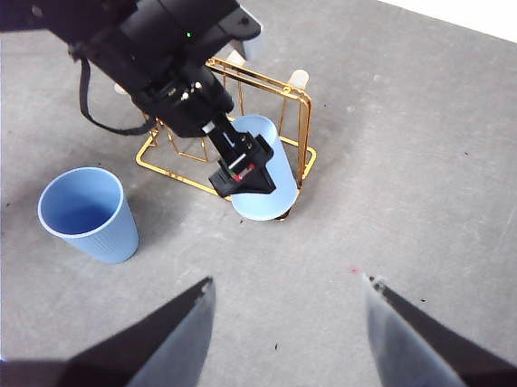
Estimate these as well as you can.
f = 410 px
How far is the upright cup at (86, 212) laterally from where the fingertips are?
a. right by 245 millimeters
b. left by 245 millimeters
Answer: b
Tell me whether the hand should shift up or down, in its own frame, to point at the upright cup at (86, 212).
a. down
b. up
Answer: a
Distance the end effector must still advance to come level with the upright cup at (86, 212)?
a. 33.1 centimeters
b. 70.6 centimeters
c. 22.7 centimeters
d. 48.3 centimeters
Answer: a
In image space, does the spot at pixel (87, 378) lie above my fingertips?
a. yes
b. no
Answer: b
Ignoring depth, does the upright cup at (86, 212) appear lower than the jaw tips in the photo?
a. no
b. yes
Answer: a
